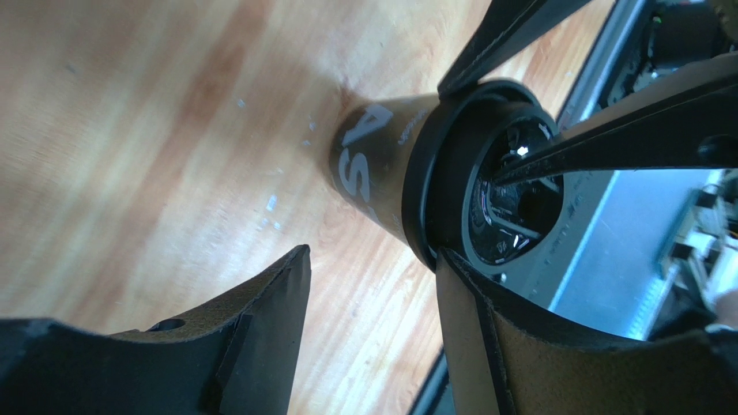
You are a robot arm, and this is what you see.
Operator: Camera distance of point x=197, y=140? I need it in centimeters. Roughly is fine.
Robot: 17 cm
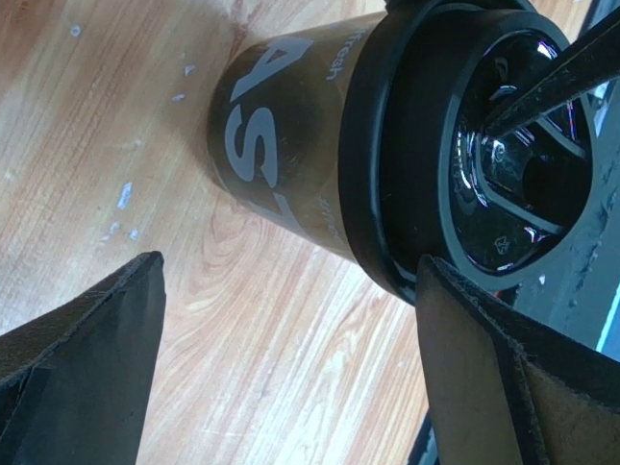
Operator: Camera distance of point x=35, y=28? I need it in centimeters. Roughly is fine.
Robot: 18 cm
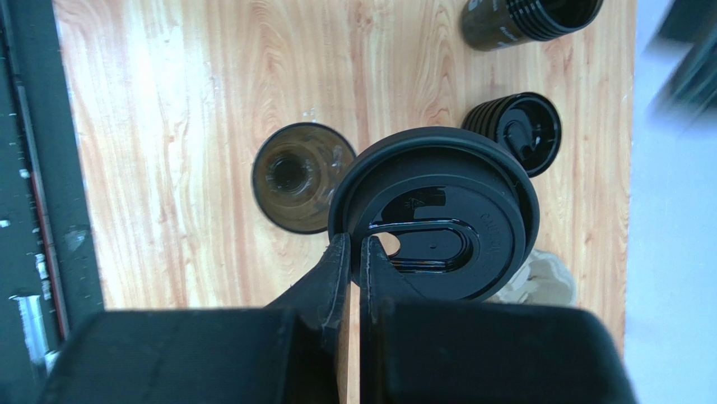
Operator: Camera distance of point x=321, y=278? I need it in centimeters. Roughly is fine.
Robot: 10 cm
